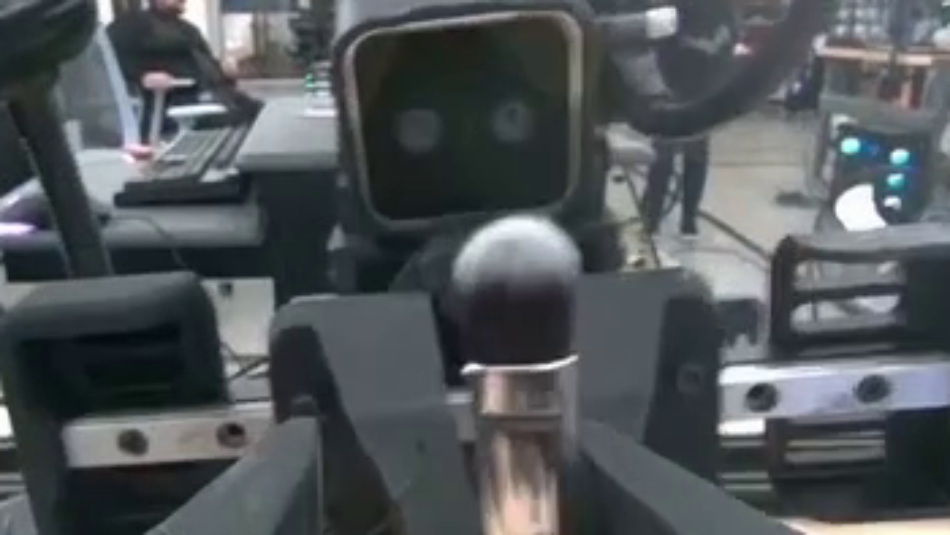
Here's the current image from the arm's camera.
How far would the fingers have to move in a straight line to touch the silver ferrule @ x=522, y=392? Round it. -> Estimated at 2 centimeters.
